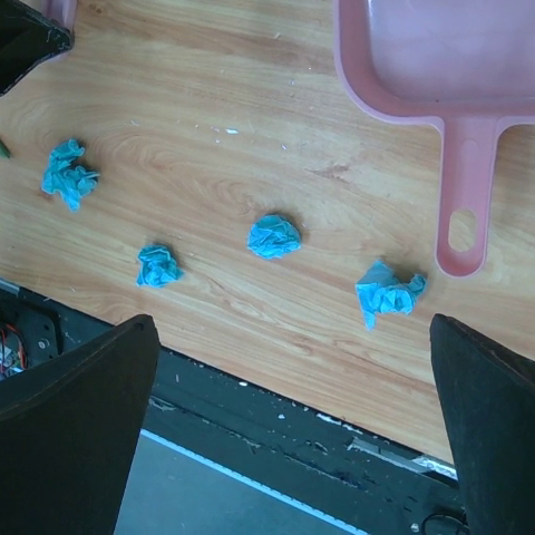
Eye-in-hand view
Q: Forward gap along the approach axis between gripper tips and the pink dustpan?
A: 15.8 cm
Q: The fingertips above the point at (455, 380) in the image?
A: yes
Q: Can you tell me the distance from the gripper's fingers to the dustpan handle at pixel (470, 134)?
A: 15.1 cm
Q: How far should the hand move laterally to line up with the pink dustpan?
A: 10.0 cm right
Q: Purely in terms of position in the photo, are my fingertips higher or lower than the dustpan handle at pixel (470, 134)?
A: lower
